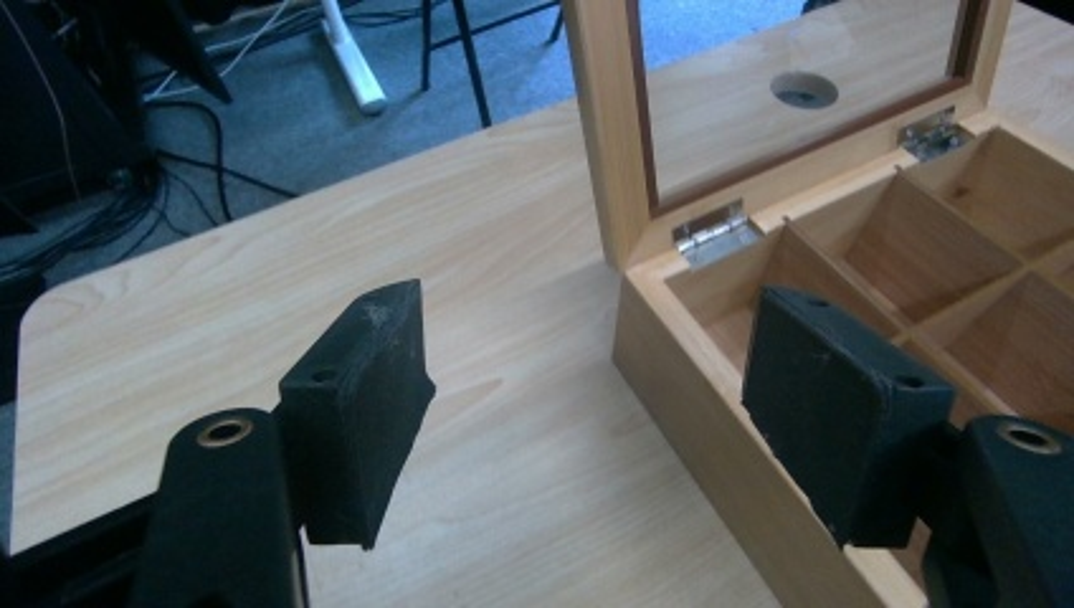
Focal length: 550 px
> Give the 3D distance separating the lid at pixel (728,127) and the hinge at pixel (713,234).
1.8 inches
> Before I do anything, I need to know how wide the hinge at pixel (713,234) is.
0.7 inches
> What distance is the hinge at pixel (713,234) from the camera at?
9.5 inches
